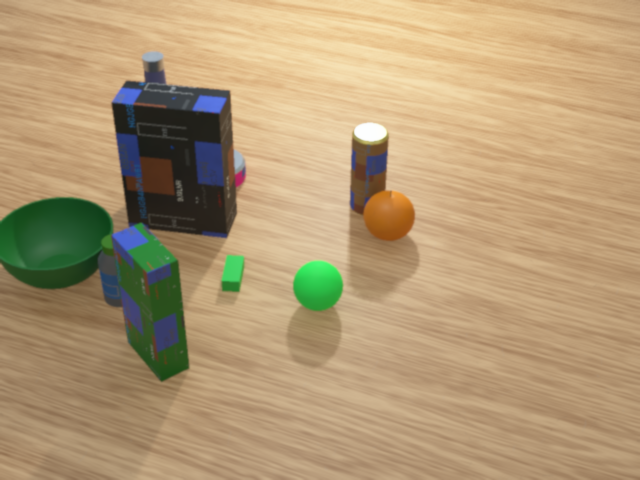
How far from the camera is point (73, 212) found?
1.404m

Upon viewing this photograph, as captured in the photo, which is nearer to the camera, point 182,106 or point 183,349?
point 183,349

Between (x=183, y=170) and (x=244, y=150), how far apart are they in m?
0.259

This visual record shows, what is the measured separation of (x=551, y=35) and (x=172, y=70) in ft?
2.445

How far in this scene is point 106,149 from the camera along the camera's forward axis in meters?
1.617

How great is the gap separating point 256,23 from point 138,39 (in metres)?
0.237

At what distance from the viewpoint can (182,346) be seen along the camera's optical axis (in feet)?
3.939

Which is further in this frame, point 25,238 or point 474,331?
point 25,238

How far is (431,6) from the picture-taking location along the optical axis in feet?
6.720

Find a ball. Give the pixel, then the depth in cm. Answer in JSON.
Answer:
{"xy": [318, 285], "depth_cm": 127.1}

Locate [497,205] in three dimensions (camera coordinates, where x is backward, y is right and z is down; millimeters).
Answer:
(-1504, 270, -53)

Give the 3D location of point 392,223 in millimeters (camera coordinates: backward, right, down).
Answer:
(-1390, 102, -23)

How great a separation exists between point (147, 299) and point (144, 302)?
0.015 metres

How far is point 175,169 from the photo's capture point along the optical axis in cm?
137.3

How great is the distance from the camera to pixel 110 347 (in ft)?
4.129

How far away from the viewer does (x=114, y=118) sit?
1.338 meters

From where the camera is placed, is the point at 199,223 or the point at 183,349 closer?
the point at 183,349

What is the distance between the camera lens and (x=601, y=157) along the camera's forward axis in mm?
1610

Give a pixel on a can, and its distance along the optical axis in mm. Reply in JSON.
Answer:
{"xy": [367, 164], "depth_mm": 1418}
